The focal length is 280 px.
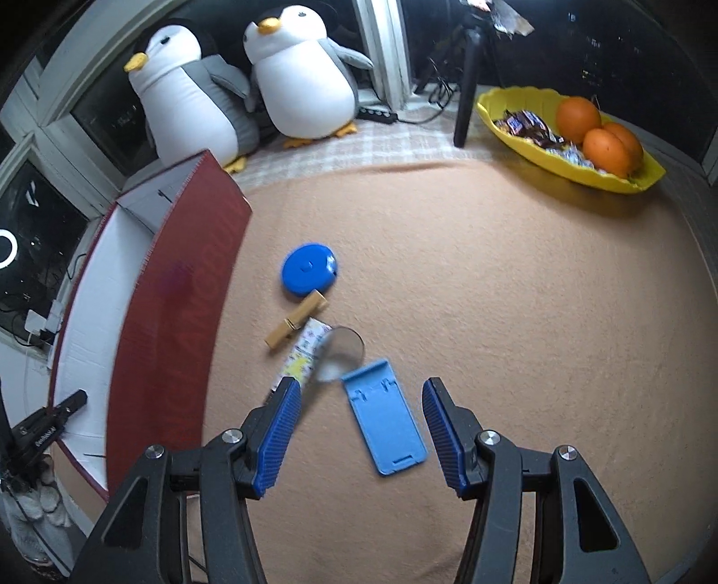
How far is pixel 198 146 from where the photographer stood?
288 mm

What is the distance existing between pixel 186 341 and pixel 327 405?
0.423ft

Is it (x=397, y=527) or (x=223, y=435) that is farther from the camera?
(x=397, y=527)

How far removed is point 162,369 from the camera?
0.553 ft

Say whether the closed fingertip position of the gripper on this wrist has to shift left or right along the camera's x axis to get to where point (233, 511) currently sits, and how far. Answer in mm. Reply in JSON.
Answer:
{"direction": "left", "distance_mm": 32}

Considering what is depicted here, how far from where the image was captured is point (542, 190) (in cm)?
23.6

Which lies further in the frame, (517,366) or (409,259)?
(409,259)

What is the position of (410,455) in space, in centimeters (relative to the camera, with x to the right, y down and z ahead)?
(3.4, 9.9, 17.0)

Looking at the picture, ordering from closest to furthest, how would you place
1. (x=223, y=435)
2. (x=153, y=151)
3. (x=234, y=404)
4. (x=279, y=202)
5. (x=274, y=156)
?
(x=223, y=435) < (x=234, y=404) < (x=279, y=202) < (x=274, y=156) < (x=153, y=151)

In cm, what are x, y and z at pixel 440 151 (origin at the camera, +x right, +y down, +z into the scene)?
(9.6, -19.2, 28.2)

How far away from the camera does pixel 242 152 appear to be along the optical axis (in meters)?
0.341

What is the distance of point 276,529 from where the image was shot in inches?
6.44

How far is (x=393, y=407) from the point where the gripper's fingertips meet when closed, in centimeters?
6.8

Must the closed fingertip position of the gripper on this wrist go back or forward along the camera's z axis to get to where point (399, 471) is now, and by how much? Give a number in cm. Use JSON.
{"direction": "forward", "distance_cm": 4.1}

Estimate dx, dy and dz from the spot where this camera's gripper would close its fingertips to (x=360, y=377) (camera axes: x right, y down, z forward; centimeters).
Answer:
(-0.2, 1.1, 7.0)

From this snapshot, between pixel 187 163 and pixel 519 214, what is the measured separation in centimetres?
34.1

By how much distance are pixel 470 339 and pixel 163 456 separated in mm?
199

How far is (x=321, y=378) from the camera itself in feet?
0.662

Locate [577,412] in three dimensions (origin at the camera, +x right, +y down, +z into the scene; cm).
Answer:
(16.8, 7.8, 15.5)

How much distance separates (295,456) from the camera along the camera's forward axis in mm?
187

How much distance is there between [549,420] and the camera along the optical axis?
6.29 inches

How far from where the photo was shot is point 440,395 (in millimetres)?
100

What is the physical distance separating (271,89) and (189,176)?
0.583ft

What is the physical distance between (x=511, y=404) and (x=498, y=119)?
0.309m

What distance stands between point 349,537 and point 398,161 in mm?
370

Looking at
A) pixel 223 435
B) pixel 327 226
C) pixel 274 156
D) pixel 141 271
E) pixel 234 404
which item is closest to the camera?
pixel 223 435

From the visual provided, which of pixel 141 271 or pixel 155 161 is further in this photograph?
pixel 155 161
